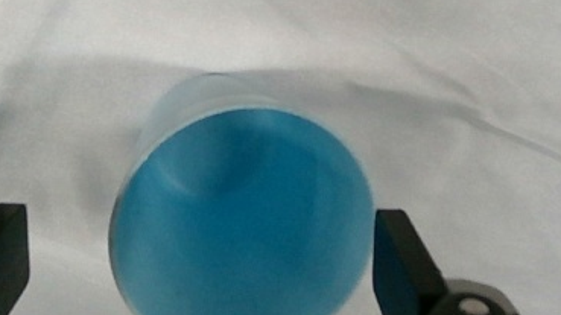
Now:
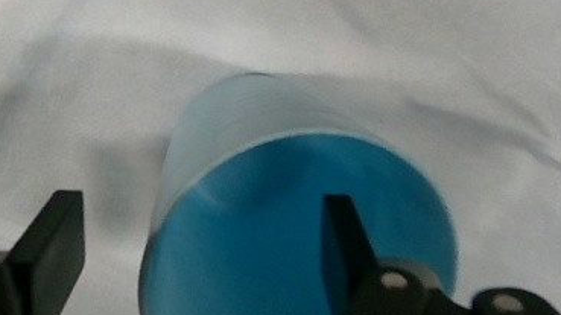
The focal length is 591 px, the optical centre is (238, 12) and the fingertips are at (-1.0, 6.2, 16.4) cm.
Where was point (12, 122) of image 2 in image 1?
[2, 137]
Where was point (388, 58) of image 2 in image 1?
[327, 49]
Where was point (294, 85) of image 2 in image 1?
[246, 81]
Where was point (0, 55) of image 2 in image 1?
out of view
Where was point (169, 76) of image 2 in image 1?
[135, 84]
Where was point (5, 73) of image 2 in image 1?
out of view
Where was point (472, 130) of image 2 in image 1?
[410, 105]
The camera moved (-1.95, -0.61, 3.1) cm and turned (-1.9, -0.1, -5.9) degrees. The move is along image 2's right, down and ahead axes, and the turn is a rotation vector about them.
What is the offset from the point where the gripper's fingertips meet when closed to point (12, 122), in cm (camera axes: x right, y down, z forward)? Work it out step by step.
In image 1: (2, 137)
Lens distortion: small
Without the rotation = (2, 137) rotated by (1.9, 0.1, 5.9) degrees = (-6, 92)
Shift in y = 92 - 122 = -30 px
Pixels from centre = 92 - 12 = 80 px
Depth = (focal length * move down - pixels from centre * move ahead) / shift = (591 * (-0.61) - 80 * 3.1) / (-30) = (-360.51 - 248) / (-30) = -608.51 / (-30) = 20.3 cm
Right of the camera = (x - centre x) * depth / focal length = (12 - 238) * 20.3 / 591 = -7.8 cm
Down from the camera = (y - centre y) * depth / focal length = (122 - 12) * 20.3 / 591 = 3.8 cm
Offset = (right, down, depth) - fingertips = (-7.8, 3.8, 20.3) - (-1.0, 6.2, 16.4) = (-6.8, -2.4, 3.9) cm
Is that point where the fingertips would close? no
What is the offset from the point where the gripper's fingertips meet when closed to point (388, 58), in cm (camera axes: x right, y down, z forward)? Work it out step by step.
In image 1: (327, 49)
Lens distortion: small
Without the rotation = (327, 49) rotated by (1.9, 0.1, 5.9) degrees = (325, 38)
Shift in x = 325 - 388 = -63 px
Pixels from centre = 325 - 238 = 87 px
Depth = (focal length * move right - pixels from centre * move ahead) / shift = (591 * (-1.95) - 87 * 3.1) / (-63) = (-1152.45 - 269.7) / (-63) = -1422.15 / (-63) = 22.6 cm
Right of the camera = (x - centre x) * depth / focal length = (388 - 238) * 22.6 / 591 = 5.7 cm
Down from the camera = (y - centre y) * depth / focal length = (58 - 12) * 22.6 / 591 = 1.8 cm
Offset = (right, down, depth) - fingertips = (5.7, 1.8, 22.6) - (-1.0, 6.2, 16.4) = (6.7, -4.4, 6.2) cm
Is that point where the fingertips would close? no
